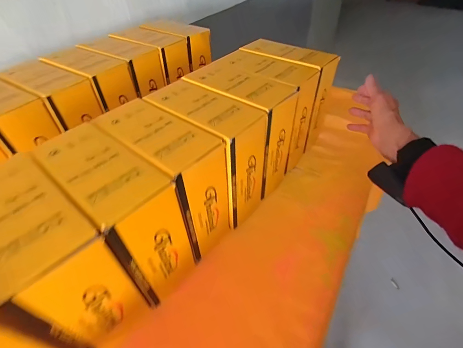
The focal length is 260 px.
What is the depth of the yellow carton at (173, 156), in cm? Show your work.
Endpoints: (131, 100), (228, 231)
Actual size ≈ 24.4 cm
Apparent size = √((228 − 131)² + (231 − 100)²) = 163 px
Depth = focal length × actual size / apparent size = 260 × 24.4 / 163 = 38.9 cm
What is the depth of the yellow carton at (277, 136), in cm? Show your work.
Endpoints: (192, 71), (274, 189)
Actual size ≈ 26.0 cm
Apparent size = √((274 − 192)² + (189 − 71)²) = 144 px
Depth = focal length × actual size / apparent size = 260 × 26.0 / 144 = 46.9 cm
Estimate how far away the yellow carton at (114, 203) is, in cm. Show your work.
Endpoints: (72, 129), (185, 274)
Actual size ≈ 24.5 cm
Apparent size = √((185 − 72)² + (274 − 129)²) = 184 px
Depth = focal length × actual size / apparent size = 260 × 24.5 / 184 = 34.6 cm
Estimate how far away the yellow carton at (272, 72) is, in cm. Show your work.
Endpoints: (216, 59), (293, 167)
Actual size ≈ 26.7 cm
Apparent size = √((293 − 216)² + (167 − 59)²) = 133 px
Depth = focal length × actual size / apparent size = 260 × 26.7 / 133 = 52.2 cm
